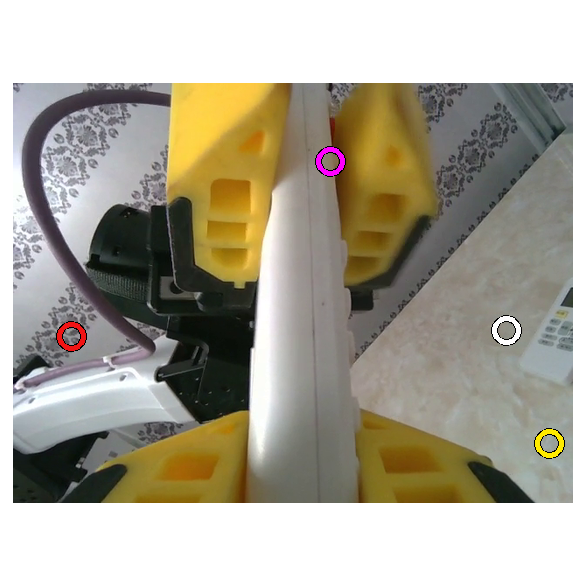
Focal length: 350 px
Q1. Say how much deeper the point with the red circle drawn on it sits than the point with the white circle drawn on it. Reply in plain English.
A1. By about 146 mm.

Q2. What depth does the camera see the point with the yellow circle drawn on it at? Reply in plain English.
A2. About 340 mm from the camera.

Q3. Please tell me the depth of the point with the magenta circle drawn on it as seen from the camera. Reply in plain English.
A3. About 87 mm.

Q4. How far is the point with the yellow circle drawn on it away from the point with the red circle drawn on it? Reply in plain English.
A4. roughly 702 mm

